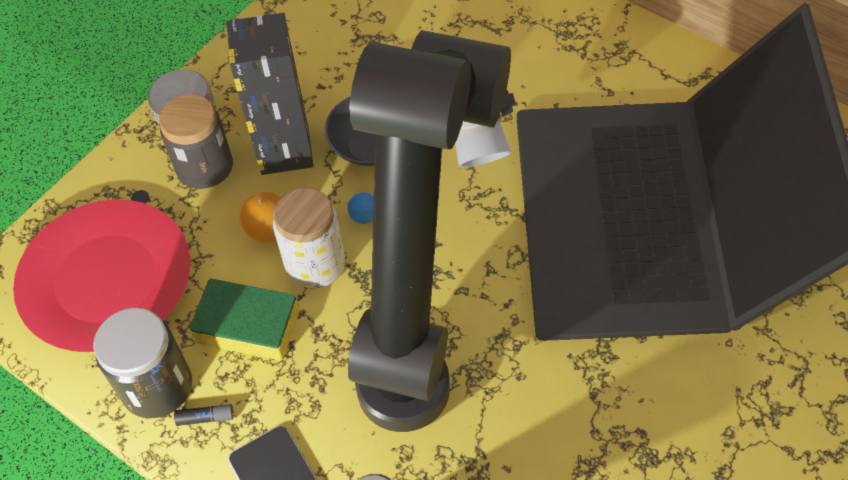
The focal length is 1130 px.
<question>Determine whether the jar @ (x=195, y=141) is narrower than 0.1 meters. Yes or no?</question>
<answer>yes</answer>
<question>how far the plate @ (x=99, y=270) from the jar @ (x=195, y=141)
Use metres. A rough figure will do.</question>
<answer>Around 0.2 meters.</answer>
